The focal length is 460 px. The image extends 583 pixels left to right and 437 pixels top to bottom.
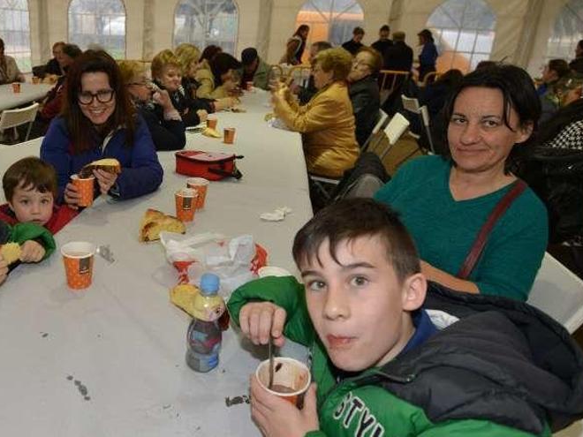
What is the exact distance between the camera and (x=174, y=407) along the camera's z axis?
3.44 feet

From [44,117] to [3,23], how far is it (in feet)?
25.7

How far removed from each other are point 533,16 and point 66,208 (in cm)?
1219

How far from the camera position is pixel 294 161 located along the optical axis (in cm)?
335

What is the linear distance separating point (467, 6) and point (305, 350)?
12.4 meters

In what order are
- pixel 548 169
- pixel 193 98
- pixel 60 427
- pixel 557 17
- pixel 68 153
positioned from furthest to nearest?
pixel 557 17
pixel 193 98
pixel 548 169
pixel 68 153
pixel 60 427

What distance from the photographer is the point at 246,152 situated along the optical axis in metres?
3.52

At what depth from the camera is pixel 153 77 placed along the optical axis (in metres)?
4.00

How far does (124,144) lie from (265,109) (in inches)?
137

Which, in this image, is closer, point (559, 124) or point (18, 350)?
point (18, 350)

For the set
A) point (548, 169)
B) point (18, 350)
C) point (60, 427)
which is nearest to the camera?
point (60, 427)

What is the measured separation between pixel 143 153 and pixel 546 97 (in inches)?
203

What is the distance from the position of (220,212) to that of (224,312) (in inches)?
38.1

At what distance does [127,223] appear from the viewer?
2024 millimetres

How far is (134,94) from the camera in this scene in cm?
328

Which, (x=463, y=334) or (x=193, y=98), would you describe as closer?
(x=463, y=334)

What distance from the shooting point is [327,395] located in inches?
43.5

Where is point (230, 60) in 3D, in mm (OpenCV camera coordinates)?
(-835, -2137, 6155)

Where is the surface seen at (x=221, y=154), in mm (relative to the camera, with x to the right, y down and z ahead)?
(-448, -404, 2887)

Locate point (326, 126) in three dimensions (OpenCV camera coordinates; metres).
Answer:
(0.31, -0.83, 4.17)

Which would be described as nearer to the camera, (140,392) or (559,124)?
(140,392)

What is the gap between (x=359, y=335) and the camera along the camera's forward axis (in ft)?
3.32

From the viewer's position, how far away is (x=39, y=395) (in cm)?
101
